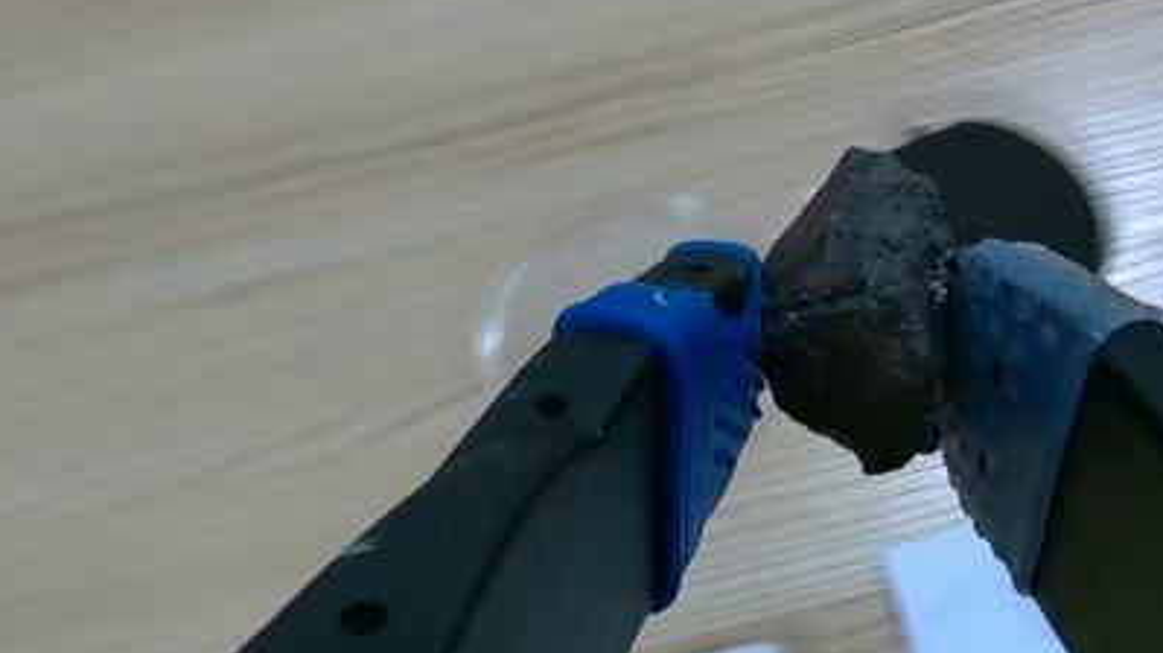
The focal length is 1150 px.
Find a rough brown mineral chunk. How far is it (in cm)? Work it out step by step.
Position in the image: (861, 269)
Opposite edges: (848, 446), (864, 149)
Size in pixels = sqrt((864 - 848)^2 + (446 - 149)^2) = 297 px
True size: about 3.4 cm
Distance = focal length * true size / size in pixels = 1150 * 3.4 / 297 = 13.2 cm
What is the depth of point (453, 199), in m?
0.36
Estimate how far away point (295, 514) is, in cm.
31.4
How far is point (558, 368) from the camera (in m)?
0.11
